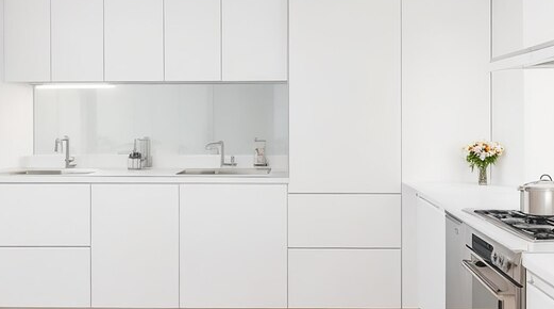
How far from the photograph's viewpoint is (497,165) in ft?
13.0

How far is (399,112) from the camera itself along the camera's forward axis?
13.2 ft

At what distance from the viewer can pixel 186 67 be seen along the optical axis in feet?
13.7

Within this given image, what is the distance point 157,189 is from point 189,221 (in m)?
0.29

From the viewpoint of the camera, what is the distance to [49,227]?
393cm

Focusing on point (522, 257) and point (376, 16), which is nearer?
point (522, 257)

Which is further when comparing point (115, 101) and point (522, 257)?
point (115, 101)

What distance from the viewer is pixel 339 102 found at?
4.01 meters

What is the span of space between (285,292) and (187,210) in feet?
2.72

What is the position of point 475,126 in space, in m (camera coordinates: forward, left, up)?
(4.05, -1.30, 0.18)

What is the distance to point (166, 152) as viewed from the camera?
467 centimetres

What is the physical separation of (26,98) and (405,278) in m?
3.02

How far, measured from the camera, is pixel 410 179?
13.2 feet

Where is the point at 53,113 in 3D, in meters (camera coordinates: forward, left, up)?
(4.64, 1.71, 0.31)

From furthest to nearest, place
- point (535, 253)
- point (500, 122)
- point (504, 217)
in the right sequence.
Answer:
point (500, 122)
point (504, 217)
point (535, 253)

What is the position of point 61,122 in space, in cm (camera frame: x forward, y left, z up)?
(465, 166, 25)

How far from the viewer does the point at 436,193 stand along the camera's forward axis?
3481 millimetres

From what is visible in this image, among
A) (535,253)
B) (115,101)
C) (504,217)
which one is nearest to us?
(535,253)

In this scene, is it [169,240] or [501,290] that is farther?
[169,240]

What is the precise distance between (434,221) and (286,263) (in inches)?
40.4

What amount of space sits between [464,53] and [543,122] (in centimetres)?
79

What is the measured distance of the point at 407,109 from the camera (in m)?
4.03

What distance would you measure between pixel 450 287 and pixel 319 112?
1419mm
